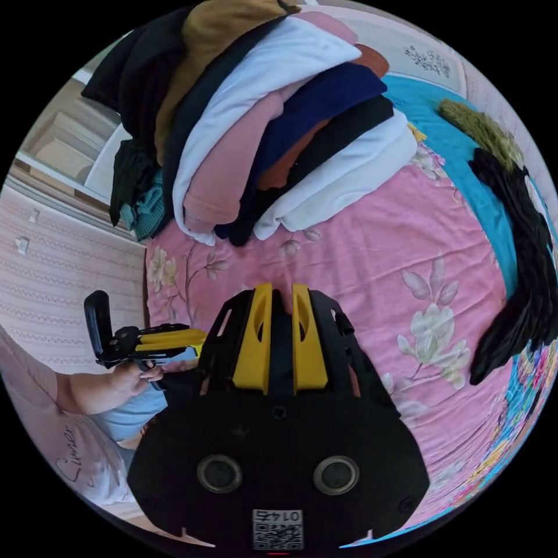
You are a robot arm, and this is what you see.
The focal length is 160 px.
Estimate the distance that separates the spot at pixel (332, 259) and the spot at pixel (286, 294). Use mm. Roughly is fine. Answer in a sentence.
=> They're about 87 millimetres apart.
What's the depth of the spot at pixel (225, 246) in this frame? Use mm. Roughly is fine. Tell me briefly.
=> 292 millimetres.
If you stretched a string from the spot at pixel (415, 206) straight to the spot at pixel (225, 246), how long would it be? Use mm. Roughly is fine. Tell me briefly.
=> Close to 346 millimetres.
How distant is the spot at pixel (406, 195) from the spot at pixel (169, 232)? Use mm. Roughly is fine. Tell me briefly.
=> 536 millimetres or so.
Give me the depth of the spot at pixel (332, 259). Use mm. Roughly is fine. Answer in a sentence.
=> I'd estimate 230 millimetres.
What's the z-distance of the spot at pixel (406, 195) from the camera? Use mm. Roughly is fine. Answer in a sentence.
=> It's 198 millimetres away.
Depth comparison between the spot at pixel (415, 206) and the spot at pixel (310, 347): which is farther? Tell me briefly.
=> Farther: the spot at pixel (415, 206)
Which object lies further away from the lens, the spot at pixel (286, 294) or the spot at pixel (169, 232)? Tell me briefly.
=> The spot at pixel (169, 232), by depth.
